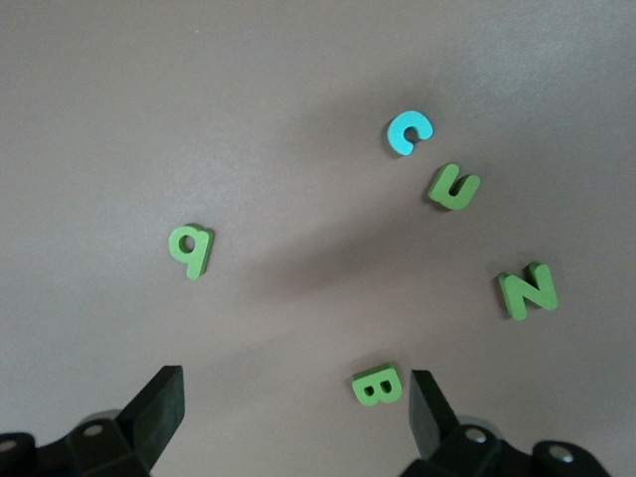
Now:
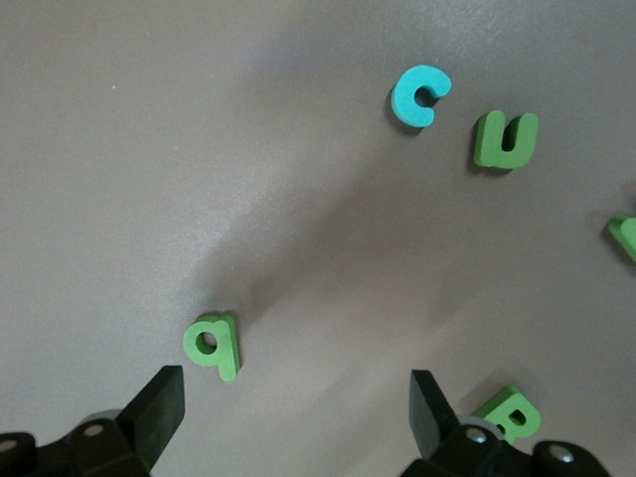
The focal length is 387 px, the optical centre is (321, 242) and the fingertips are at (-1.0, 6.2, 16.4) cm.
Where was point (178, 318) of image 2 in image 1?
[172, 218]
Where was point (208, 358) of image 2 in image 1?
[183, 255]
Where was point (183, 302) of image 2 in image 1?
[181, 208]
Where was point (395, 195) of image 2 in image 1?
[365, 195]
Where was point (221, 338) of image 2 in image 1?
[199, 245]
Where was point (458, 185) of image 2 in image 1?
[411, 206]
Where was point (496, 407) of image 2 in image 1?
[371, 374]
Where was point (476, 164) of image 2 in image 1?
[428, 196]
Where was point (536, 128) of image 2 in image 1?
[476, 187]
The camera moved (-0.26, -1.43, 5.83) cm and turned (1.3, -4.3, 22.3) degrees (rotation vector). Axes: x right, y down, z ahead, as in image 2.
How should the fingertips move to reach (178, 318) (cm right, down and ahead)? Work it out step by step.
Same point in image 1: (172, 218)
Lens distortion: small
Corrected for the turn = (172, 218) rotated by (-1.3, 4.3, -22.3) degrees = (207, 278)
Disparity in y = 278 - 318 = -40 px
Pixels from centre = 278 - 242 = 36 px
Depth = (focal length * move down - pixels from centre * move ahead) / disparity = (387 * (-1.43) - 36 * 5.83) / (-40) = (-553.41 - 209.88) / (-40) = -763.29 / (-40) = 19.1 cm
Right of the camera = (x - centre x) * depth / focal length = (178 - 321) * 19.1 / 387 = -7.1 cm
Down from the camera = (y - centre y) * depth / focal length = (318 - 242) * 19.1 / 387 = 3.8 cm
Offset = (right, down, depth) - fingertips = (-7.1, 3.8, 19.1) - (-1.0, 6.2, 16.4) = (-6.1, -2.4, 2.7) cm
Between the fingers? no
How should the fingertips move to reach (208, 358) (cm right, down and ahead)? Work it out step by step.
Same point in image 1: (183, 255)
Lens distortion: small
Corrected for the turn = (183, 255) rotated by (-1.3, 4.3, -22.3) degrees = (230, 308)
Disparity in y = 308 - 358 = -50 px
Pixels from centre = 308 - 242 = 66 px
Depth = (focal length * move down - pixels from centre * move ahead) / disparity = (387 * (-1.43) - 66 * 5.83) / (-50) = (-553.41 - 384.78) / (-50) = -938.19 / (-50) = 18.8 cm
Right of the camera = (x - centre x) * depth / focal length = (208 - 321) * 18.8 / 387 = -5.5 cm
Down from the camera = (y - centre y) * depth / focal length = (358 - 242) * 18.8 / 387 = 5.6 cm
Offset = (right, down, depth) - fingertips = (-5.5, 5.6, 18.8) - (-1.0, 6.2, 16.4) = (-4.5, -0.6, 2.4) cm
Between the fingers? no
